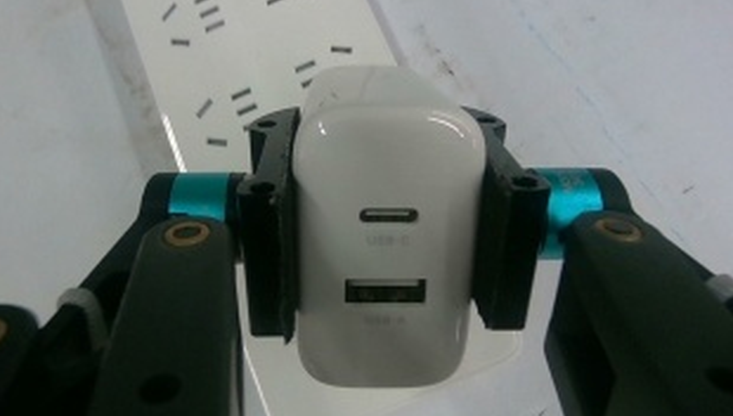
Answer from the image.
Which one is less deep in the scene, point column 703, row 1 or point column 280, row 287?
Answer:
point column 280, row 287
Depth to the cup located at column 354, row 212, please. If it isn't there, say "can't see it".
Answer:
can't see it
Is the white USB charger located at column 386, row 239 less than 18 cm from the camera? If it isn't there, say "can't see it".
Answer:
yes
